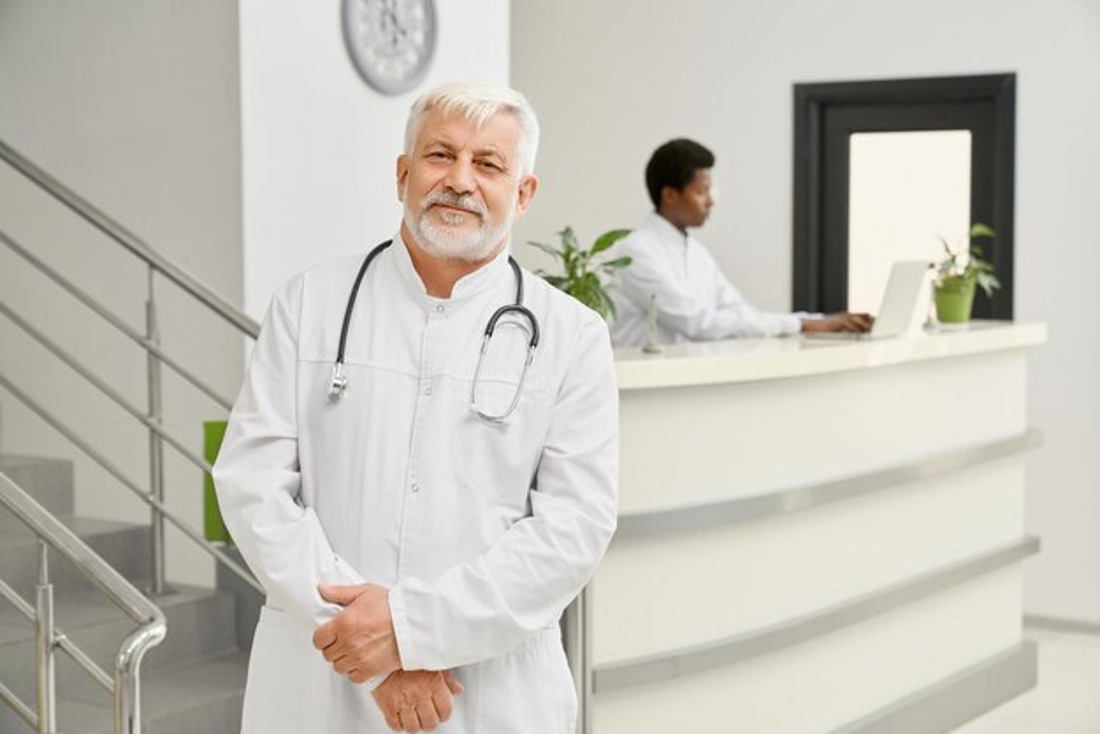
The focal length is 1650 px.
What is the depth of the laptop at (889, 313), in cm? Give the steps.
Edge pixels: (809, 335), (926, 261)
Physical size ≈ 40.6 cm
Apparent size = √((926 − 809)² + (335 − 261)²) = 138 px
Distance from the camera = focal length × physical size ÷ apparent size = 1650 × 40.6 ÷ 138 = 485.4 cm
